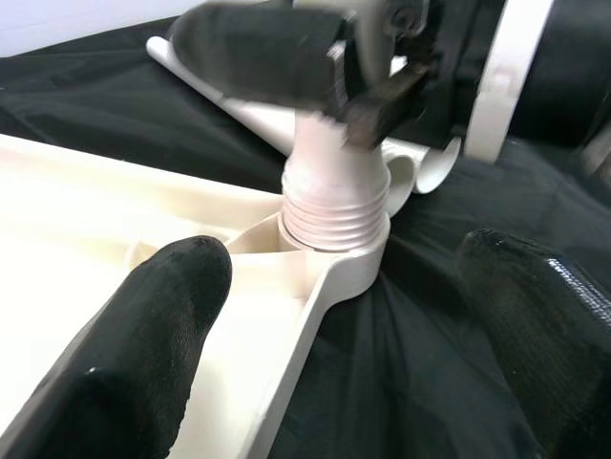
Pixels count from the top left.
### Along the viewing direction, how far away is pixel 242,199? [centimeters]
20.0

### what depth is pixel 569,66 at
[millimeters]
89

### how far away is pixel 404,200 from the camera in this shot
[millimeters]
221

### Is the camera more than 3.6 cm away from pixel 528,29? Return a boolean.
True

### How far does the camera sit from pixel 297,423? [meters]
0.136

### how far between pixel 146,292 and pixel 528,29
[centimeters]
9.9

